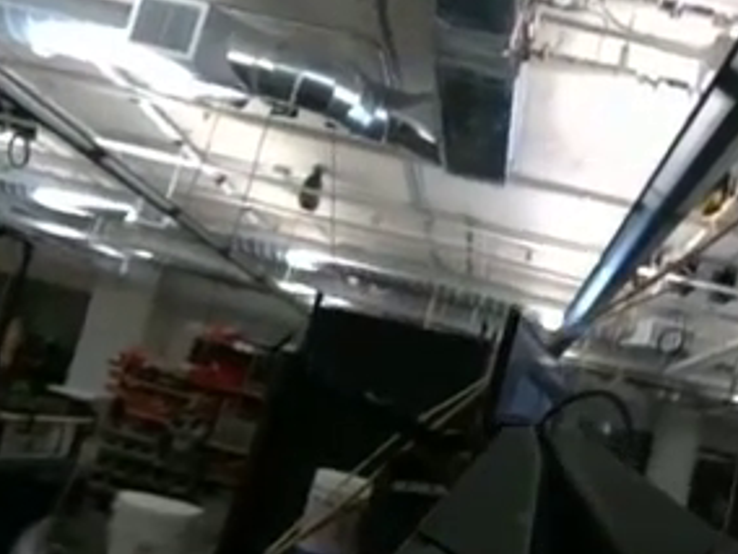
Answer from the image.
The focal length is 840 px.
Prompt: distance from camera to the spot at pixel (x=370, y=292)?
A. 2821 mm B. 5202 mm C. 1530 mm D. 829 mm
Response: B. 5202 mm

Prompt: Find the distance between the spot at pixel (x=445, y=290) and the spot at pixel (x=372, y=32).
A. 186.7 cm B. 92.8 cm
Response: A. 186.7 cm

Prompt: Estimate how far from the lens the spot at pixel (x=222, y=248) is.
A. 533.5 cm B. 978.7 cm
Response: A. 533.5 cm

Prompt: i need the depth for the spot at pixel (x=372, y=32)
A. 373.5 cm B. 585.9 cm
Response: A. 373.5 cm

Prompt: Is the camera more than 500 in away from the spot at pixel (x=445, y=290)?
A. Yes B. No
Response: B. No

